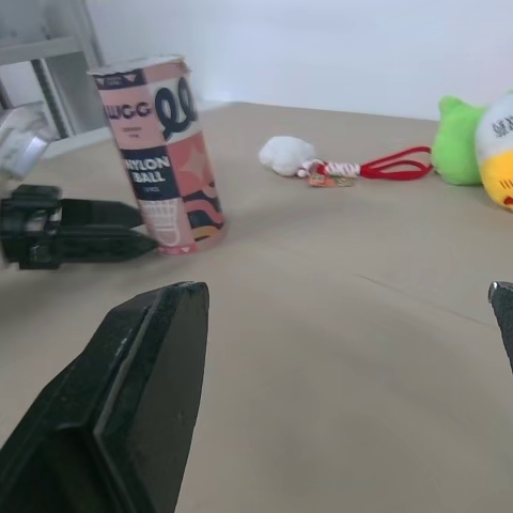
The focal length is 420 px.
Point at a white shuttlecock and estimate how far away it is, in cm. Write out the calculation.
Pixel: (282, 154)
Edge pixels: (277, 173), (296, 138)
Apparent size = √((296 − 277)² + (173 − 138)²) = 40 px
Real size ≈ 4.5 cm
Distance = focal length × real size / apparent size = 420 × 4.5 / 40 = 47.2 cm
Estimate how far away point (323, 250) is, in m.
0.329
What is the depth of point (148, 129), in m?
0.295
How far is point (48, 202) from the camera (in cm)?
31.1
